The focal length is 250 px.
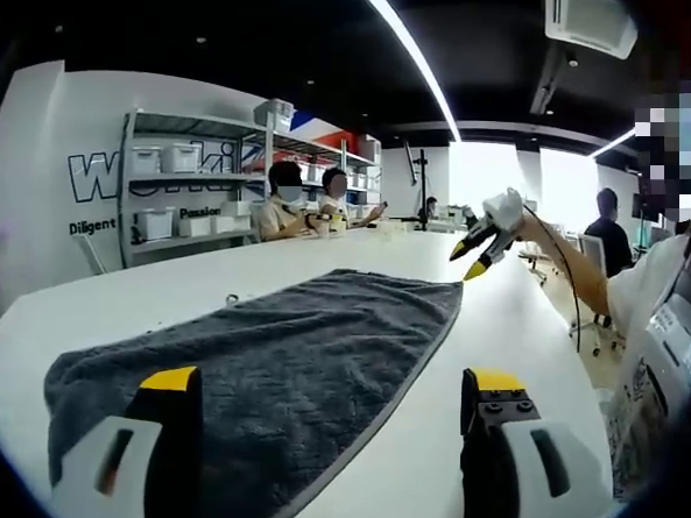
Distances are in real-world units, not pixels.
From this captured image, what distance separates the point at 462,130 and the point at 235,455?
224.61 inches

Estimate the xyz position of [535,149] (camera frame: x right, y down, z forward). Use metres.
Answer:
(4.014, -2.312, 3.640)

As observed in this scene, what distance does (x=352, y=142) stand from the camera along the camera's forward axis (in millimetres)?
5139

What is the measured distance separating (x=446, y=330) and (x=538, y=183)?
212.67 inches

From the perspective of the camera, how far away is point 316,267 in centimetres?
71.4

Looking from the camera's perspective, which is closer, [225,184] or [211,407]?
[211,407]

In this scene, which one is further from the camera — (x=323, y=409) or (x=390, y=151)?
(x=390, y=151)

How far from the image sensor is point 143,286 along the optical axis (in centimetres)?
47.6

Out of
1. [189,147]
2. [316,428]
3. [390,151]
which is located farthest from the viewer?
[390,151]

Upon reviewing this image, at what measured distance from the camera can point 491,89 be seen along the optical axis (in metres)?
2.742

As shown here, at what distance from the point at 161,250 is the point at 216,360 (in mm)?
2475

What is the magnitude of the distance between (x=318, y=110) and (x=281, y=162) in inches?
115.12

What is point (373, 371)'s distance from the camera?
0.239 metres

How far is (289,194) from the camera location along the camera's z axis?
1.888 metres

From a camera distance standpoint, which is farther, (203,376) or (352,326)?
(352,326)

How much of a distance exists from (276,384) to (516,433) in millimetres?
215

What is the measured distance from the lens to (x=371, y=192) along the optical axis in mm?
5272

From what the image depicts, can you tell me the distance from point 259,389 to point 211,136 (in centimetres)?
340.5

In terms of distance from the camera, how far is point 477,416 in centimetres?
6.5

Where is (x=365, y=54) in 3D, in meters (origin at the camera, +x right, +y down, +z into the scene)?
(0.271, -2.702, 2.399)

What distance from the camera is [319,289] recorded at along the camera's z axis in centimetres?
50.4

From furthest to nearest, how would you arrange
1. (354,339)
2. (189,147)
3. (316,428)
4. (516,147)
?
(516,147) → (189,147) → (354,339) → (316,428)

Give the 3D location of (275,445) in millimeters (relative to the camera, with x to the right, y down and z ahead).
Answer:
(-51, 137, 138)
